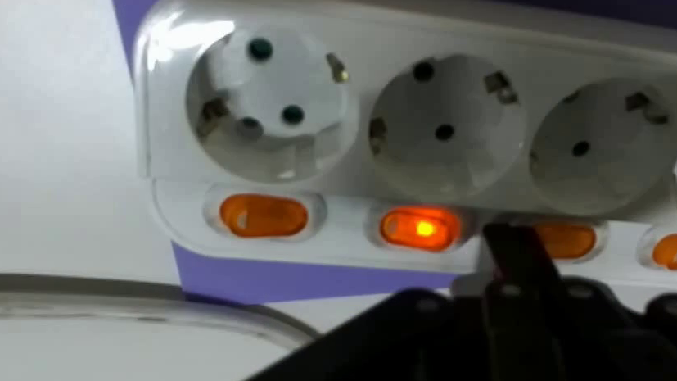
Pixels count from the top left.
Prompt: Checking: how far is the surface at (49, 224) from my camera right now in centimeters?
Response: 20.4 cm or so.

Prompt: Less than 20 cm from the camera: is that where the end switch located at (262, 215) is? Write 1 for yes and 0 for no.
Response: 1

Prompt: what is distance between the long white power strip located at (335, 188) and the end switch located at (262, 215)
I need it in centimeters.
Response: Around 2.0 cm, point to point.

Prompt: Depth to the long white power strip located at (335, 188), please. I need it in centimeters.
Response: Roughly 15.3 cm.

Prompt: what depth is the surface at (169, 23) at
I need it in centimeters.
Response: It's roughly 13.0 cm from the lens.

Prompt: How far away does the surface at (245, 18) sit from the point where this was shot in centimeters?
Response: I'd say 13.0 cm.

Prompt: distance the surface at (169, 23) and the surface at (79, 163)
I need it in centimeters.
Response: I get 8.1 cm.

